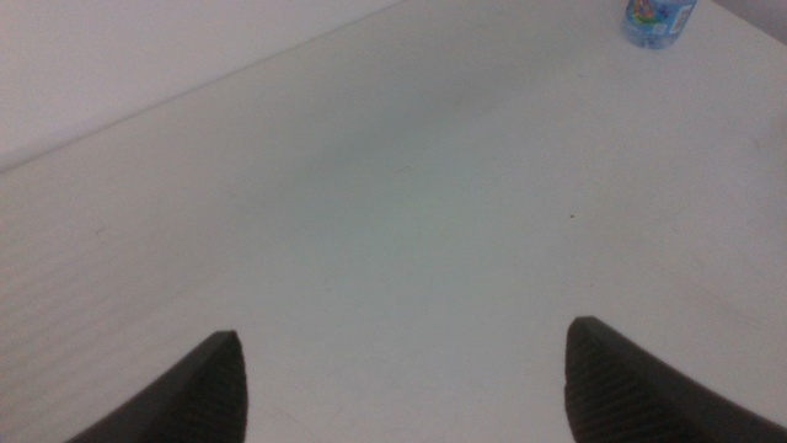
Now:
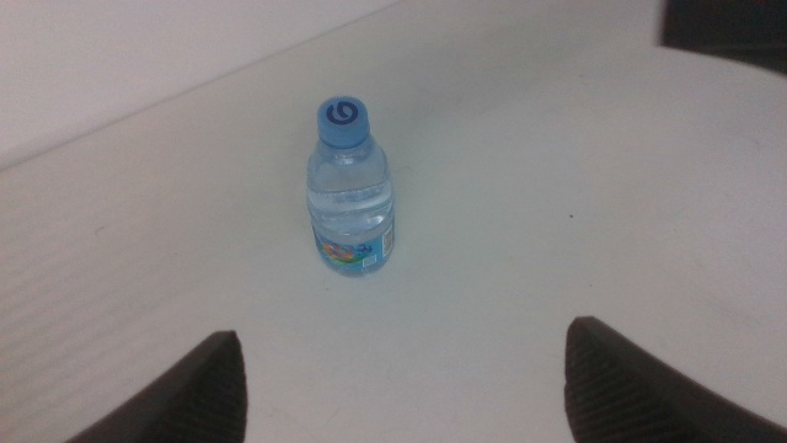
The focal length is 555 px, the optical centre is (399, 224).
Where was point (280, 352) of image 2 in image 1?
[282, 352]
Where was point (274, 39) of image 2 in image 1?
[275, 40]
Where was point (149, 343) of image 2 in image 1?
[150, 344]
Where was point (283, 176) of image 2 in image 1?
[284, 176]
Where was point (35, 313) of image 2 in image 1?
[36, 313]
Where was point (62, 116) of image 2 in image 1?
[63, 117]
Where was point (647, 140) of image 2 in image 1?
[647, 140]
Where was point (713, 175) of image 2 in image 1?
[713, 175]
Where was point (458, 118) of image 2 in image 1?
[458, 118]
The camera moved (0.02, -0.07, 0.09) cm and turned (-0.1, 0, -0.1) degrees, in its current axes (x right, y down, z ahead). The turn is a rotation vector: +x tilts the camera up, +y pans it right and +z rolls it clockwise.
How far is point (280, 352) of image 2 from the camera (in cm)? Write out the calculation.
Match in image 1: (282, 352)
Lens distortion: small
Without the rotation = (282, 352) rotated by (0.1, 0, 0.1) degrees = (282, 351)
Shift in x = 282 − 280 = 2 px, too small to triangulate
Depth ≈ 42.5 cm
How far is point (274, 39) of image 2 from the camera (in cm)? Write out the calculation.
Match in image 1: (275, 40)
Lens distortion: small
Without the rotation = (275, 40) rotated by (0.1, 0, 0.1) degrees = (275, 39)
Shift in x = 275 − 274 = 1 px, too small to triangulate
Depth ≈ 60.4 cm
